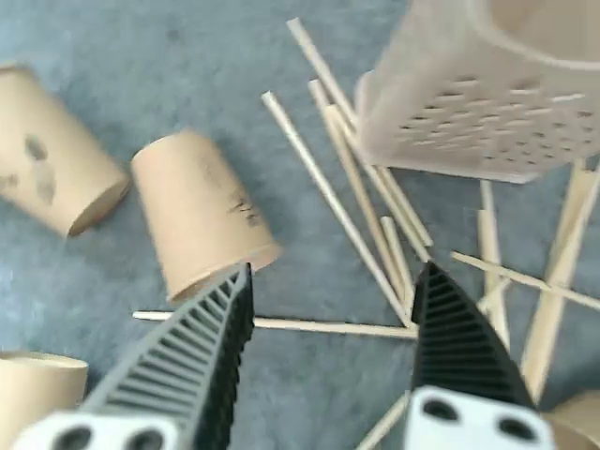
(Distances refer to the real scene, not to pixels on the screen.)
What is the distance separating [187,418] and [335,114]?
274mm

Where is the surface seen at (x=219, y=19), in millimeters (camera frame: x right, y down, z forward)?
(-60, -157, 321)

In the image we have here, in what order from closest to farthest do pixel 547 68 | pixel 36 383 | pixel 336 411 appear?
pixel 547 68 → pixel 36 383 → pixel 336 411

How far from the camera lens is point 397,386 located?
297 millimetres

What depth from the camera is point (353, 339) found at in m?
0.30

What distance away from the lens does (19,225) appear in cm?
29.1

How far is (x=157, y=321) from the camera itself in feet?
0.95

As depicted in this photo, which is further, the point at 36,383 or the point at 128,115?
the point at 128,115

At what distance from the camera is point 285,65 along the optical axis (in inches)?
12.64

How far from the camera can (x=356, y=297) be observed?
0.30 m

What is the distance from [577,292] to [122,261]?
332 mm

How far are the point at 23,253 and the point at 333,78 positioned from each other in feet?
0.83

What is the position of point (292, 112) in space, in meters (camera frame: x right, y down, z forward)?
(-0.005, -0.086, 0.316)

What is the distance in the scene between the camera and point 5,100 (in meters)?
0.23

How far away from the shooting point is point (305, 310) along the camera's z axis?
0.982 feet

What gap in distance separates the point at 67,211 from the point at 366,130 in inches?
7.49

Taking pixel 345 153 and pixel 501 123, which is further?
pixel 345 153
